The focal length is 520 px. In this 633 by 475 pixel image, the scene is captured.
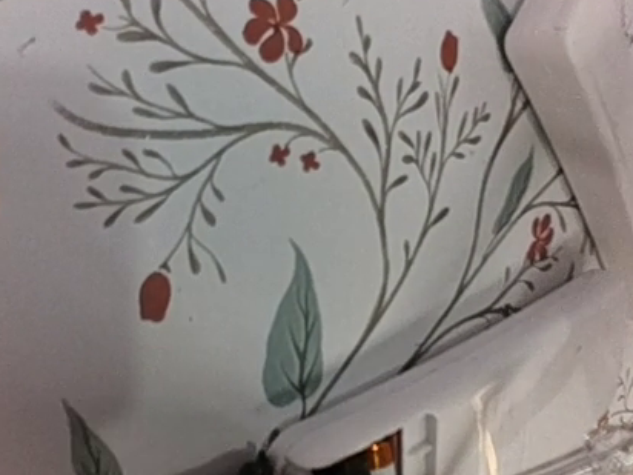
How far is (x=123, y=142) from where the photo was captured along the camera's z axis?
7.4 cm

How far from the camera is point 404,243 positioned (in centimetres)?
11.2

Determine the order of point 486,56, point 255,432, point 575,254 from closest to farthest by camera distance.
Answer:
point 255,432 < point 486,56 < point 575,254

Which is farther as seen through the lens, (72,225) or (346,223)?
(346,223)

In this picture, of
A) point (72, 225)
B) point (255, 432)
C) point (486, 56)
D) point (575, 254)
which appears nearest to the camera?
point (72, 225)

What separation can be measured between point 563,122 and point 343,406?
92mm

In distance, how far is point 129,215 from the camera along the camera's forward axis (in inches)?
3.01

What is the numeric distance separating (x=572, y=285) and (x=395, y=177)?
7.6cm

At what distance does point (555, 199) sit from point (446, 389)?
78 mm

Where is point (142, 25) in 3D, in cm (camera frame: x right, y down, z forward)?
(-2.6, -3.2, 7.2)

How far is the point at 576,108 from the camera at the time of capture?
12.0 cm

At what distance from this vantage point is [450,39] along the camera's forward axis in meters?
0.112

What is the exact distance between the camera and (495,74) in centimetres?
12.4

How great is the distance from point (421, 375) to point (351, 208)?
0.040 meters

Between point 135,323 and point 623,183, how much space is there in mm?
133

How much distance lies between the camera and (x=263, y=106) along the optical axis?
0.087 meters

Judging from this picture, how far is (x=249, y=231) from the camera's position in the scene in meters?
0.089

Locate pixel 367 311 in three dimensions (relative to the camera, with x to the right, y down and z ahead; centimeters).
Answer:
(1.1, 1.5, 10.9)

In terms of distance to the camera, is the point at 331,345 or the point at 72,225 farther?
the point at 331,345

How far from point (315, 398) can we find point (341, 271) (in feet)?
0.088

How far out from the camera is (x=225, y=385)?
3.58 inches

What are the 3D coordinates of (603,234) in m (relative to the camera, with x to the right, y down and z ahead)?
(0.096, 0.000, 0.158)

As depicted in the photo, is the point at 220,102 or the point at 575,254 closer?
the point at 220,102
